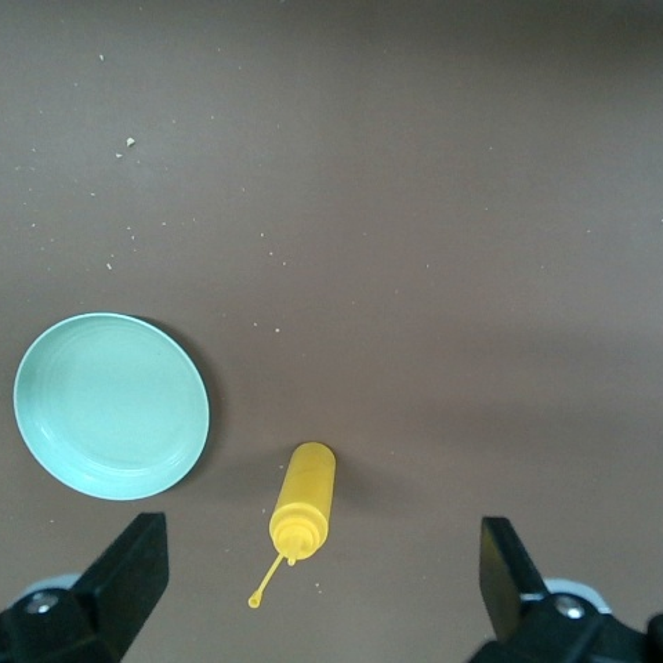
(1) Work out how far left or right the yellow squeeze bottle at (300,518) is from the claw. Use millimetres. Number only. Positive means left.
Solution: +37
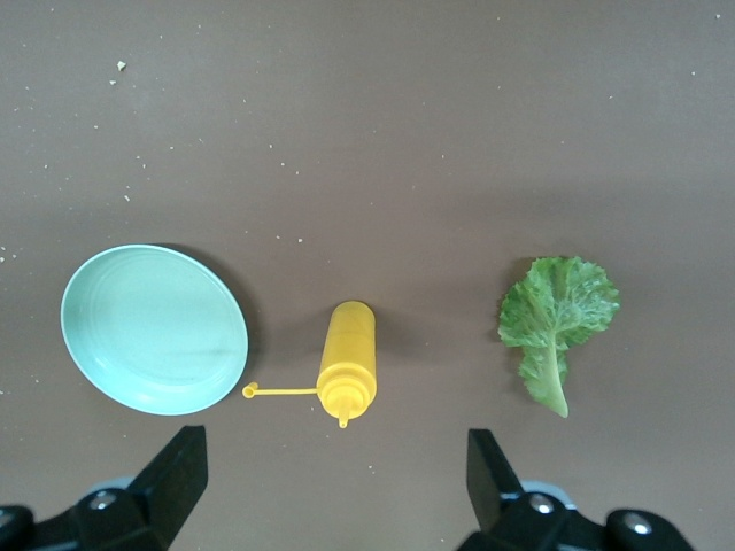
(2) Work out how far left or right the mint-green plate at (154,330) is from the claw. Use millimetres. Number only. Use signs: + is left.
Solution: +224
